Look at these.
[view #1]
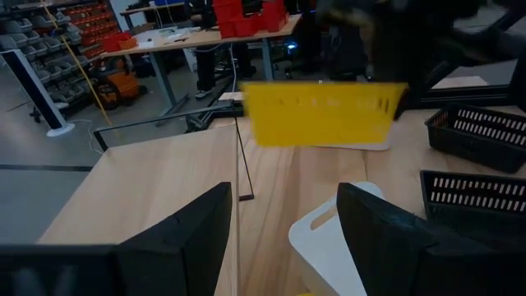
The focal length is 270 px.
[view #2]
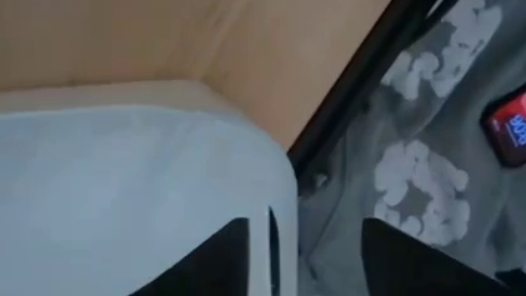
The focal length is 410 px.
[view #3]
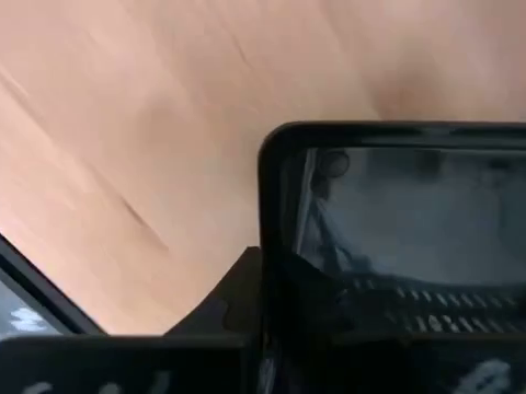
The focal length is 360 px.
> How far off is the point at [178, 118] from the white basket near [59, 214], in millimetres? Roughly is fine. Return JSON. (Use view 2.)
{"answer_mm": 73}
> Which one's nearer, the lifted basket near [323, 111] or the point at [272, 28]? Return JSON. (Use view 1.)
{"answer": "lifted basket near [323, 111]"}
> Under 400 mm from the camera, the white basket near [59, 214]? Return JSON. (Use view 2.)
{"answer": true}
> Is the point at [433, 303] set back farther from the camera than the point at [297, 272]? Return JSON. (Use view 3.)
{"answer": true}
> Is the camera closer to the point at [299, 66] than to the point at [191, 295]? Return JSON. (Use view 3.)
{"answer": true}
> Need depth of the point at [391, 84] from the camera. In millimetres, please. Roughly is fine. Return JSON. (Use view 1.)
{"answer_mm": 235}
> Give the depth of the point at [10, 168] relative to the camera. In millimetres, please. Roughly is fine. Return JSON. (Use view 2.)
{"answer_mm": 178}
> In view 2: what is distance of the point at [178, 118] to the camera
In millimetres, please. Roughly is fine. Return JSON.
{"answer_mm": 188}
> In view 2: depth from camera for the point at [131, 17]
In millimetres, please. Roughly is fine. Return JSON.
{"answer_mm": 178}
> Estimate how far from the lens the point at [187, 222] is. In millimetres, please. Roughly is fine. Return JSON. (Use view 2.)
{"answer_mm": 208}
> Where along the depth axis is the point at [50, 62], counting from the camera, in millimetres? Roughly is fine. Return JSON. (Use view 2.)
{"answer_mm": 177}
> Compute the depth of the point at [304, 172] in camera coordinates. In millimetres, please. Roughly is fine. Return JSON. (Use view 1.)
{"answer_mm": 506}
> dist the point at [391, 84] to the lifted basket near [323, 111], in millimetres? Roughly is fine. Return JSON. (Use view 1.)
{"answer_mm": 64}
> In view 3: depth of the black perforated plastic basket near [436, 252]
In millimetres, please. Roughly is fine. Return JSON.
{"answer_mm": 135}
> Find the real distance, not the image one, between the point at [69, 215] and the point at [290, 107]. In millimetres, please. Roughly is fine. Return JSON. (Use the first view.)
{"answer_mm": 263}
